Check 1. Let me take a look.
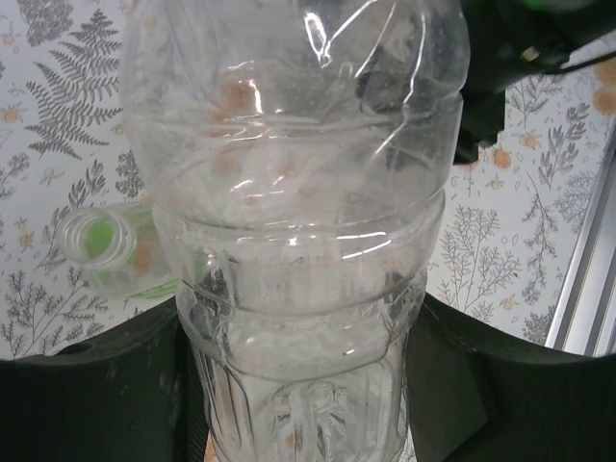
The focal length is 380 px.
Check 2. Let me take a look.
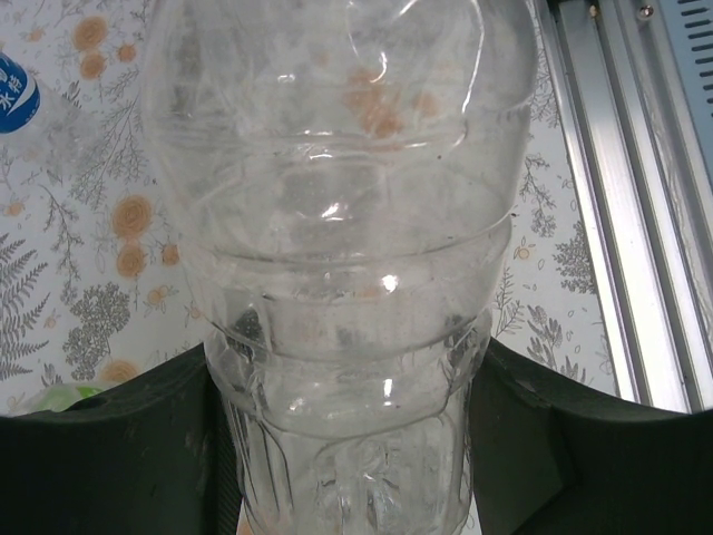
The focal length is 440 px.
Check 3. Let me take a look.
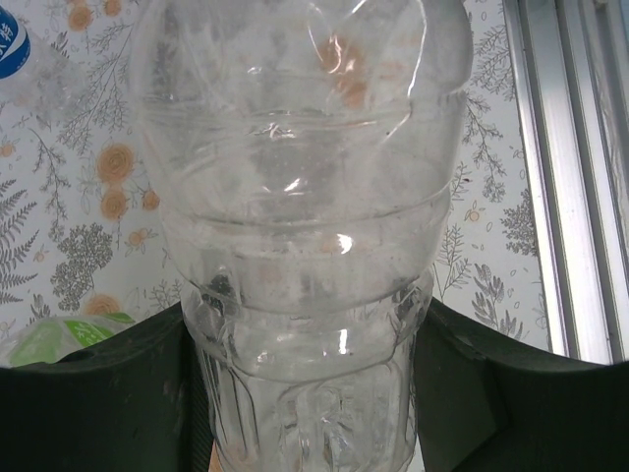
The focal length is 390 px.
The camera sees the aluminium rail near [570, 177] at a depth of 0.31 metres.
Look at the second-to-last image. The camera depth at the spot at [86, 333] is 0.38 metres.
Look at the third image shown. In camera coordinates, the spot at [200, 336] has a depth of 0.11 metres.
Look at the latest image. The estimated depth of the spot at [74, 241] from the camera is 0.37 metres.
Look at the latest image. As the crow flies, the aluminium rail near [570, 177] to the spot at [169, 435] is 0.34 metres.
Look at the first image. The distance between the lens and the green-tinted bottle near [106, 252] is 0.19 metres.
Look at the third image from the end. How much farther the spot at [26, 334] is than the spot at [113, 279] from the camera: 0.11 metres.
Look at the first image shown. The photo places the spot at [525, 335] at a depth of 0.35 metres.
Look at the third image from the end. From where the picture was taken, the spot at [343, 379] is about 0.08 metres away.
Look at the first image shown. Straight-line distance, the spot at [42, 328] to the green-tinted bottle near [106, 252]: 0.19 metres.
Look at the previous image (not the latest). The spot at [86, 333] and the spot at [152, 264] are 0.08 metres apart.
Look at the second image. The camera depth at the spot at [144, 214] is 0.39 metres.
